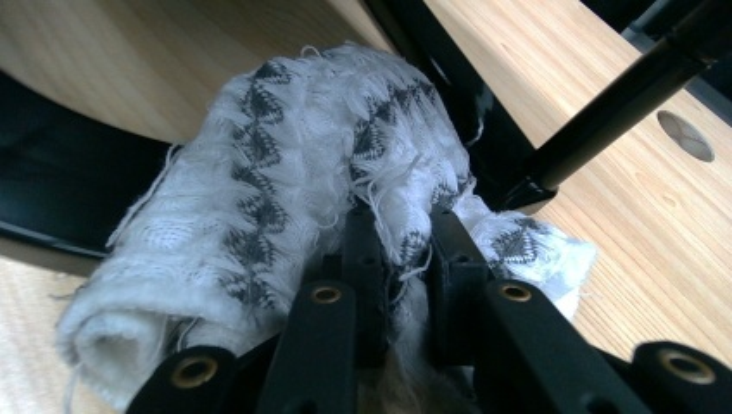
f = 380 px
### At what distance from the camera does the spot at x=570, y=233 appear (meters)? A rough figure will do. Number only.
0.17

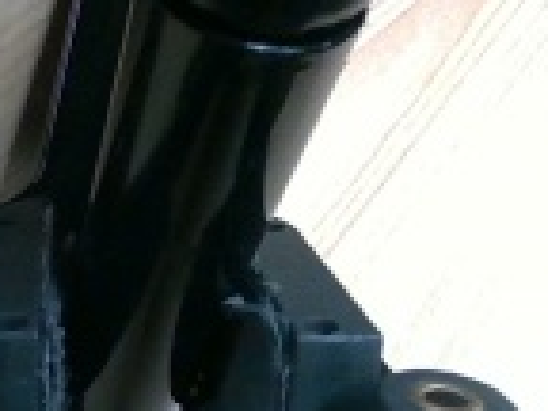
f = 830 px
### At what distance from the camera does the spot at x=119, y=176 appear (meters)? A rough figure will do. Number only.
0.08

